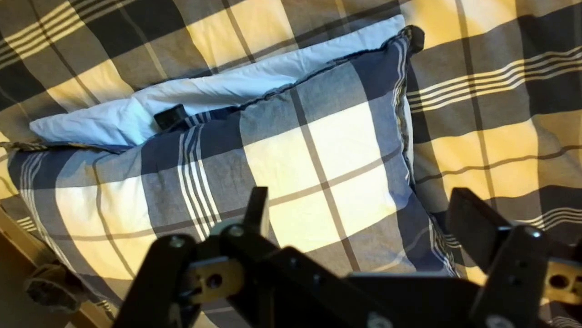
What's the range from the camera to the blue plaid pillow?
Somewhere near 38.9 cm.
